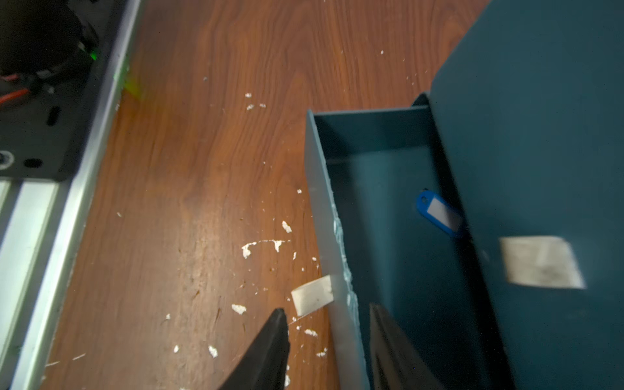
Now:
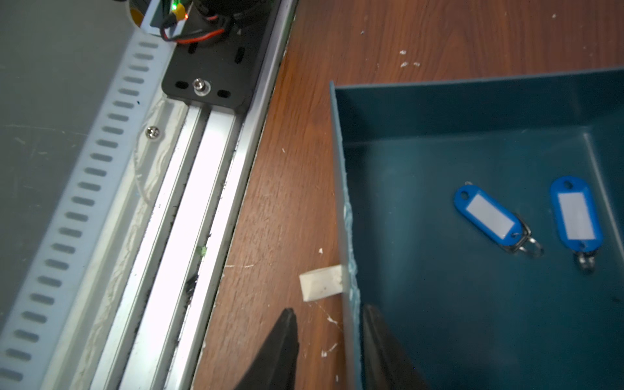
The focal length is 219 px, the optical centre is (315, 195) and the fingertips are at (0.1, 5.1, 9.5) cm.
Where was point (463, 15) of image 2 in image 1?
[304, 55]
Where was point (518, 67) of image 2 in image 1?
[355, 100]
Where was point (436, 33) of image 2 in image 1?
[280, 74]
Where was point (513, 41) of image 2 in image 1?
[349, 77]
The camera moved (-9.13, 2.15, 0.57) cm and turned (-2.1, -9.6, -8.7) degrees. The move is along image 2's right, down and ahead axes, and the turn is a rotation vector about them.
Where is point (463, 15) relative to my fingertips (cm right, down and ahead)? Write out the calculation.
Match in image 1: (304, 55)
Lens distortion: small
With the camera's turn undone = (304, 55) rotated by (2.1, 9.6, 8.7) degrees = (364, 44)
Parallax in x = 364 - 463 = -99 px
Pixels from centre = 364 - 315 = 49 px
Depth = (focal length * move right - pixels from centre * move ahead) / parallax = (219 * (-9.13) - 49 * 0.57) / (-99) = (-1999.47 - 27.93) / (-99) = -2027.4 / (-99) = 20.5 cm
Right of the camera ≈ 13.9 cm
Down from the camera ≈ -15.8 cm
From the fingertips = (right, down, depth) - fingertips = (13.9, -15.8, 20.5) - (0.1, 5.1, 9.5) = (13.8, -20.9, 11.0) cm
Between the fingers? no
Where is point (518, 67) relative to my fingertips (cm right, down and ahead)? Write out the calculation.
Match in image 1: (355, 100)
Lens distortion: small
With the camera's turn undone = (355, 100) rotated by (2.1, 9.6, 8.7) degrees = (411, 96)
Parallax in x = 411 - 518 = -107 px
Pixels from centre = 411 - 315 = 96 px
Depth = (focal length * move right - pixels from centre * move ahead) / parallax = (219 * (-9.13) - 96 * 0.57) / (-107) = (-1999.47 - 54.72) / (-107) = -2054.19 / (-107) = 19.2 cm
Right of the camera ≈ 17.9 cm
Down from the camera ≈ -10.6 cm
From the fingertips = (right, down, depth) - fingertips = (17.9, -10.6, 19.2) - (0.1, 5.1, 9.5) = (17.8, -15.7, 9.7) cm
Between the fingers? no
